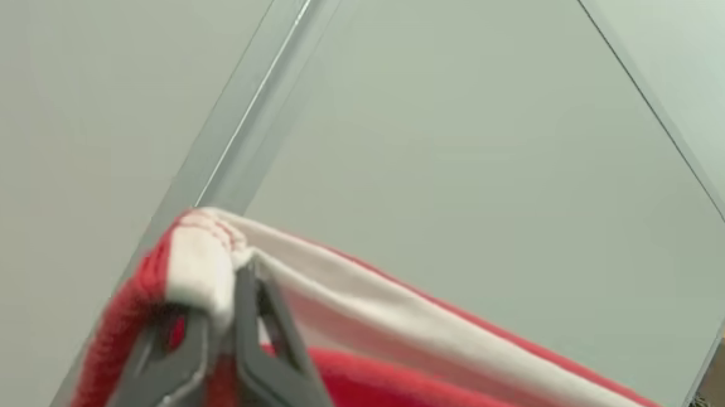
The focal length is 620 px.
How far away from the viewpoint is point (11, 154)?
0.387 metres

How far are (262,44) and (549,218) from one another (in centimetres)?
46.6

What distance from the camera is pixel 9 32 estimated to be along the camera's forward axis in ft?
1.239

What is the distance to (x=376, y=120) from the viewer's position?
2.091ft

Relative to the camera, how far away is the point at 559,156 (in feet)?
2.776

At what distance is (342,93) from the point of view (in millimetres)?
600

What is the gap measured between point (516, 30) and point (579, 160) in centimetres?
20.0

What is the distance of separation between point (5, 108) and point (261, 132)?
0.221m

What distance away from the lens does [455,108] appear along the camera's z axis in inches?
28.11

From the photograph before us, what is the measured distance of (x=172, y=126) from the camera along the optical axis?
0.476 meters

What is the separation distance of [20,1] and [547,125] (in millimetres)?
626

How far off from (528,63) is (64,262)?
1.883 ft

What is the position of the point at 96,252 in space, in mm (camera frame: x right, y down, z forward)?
(-199, 36, 440)

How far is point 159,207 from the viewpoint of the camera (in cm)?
47.3

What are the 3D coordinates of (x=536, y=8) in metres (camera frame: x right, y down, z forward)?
(0.185, -0.216, 0.772)

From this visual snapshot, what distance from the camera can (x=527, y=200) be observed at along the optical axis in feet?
2.696

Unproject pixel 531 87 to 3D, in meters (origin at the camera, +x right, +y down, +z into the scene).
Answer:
(0.187, -0.132, 0.796)
